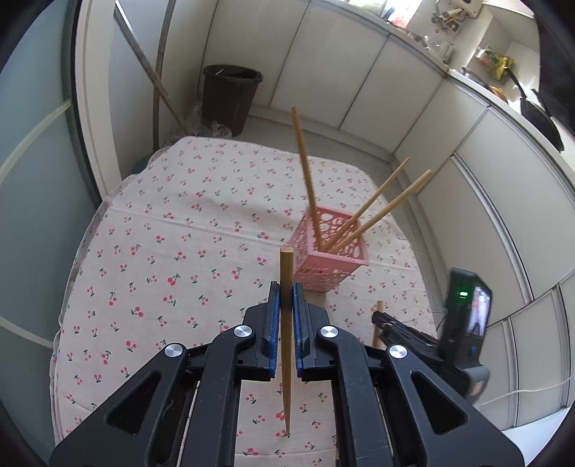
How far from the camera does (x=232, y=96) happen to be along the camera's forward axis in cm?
72.0

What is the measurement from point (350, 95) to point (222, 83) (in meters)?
0.647

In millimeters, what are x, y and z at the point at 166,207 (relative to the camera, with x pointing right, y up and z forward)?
(-190, 44, 312)

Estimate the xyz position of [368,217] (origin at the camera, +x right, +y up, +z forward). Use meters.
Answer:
(0.168, 0.036, 0.440)

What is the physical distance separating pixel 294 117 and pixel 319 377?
215 millimetres

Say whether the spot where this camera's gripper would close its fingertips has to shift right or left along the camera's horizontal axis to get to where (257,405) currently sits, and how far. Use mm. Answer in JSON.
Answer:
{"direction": "left", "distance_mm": 34}

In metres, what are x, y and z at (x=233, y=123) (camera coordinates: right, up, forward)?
(-0.227, 0.470, 0.830)

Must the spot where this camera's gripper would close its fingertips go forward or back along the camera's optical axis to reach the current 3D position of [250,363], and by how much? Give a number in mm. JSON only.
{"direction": "back", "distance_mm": 66}

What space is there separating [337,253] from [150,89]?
27.46 inches

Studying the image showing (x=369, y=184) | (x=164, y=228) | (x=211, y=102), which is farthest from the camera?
(x=211, y=102)

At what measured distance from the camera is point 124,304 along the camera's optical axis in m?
0.211

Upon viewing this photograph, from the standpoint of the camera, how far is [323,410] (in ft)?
0.700

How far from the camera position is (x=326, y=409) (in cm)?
21.4

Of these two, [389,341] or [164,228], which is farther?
[164,228]

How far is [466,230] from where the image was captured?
0.673 m

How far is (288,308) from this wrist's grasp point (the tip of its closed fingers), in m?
0.012

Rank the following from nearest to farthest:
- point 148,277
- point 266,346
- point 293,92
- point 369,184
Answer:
point 266,346
point 148,277
point 369,184
point 293,92

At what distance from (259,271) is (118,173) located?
335 mm

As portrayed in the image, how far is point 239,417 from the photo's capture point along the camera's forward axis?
0.183 metres

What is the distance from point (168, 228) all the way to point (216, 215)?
0.078m

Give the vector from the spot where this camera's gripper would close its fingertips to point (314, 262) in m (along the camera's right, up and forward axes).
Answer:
(0.030, 0.004, 0.111)

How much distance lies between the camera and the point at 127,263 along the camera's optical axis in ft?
0.792

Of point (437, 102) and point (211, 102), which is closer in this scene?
point (211, 102)

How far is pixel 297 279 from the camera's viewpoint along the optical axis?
0.913ft

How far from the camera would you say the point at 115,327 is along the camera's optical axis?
190 millimetres

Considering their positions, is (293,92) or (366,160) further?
(366,160)

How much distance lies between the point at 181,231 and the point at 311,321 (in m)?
0.272
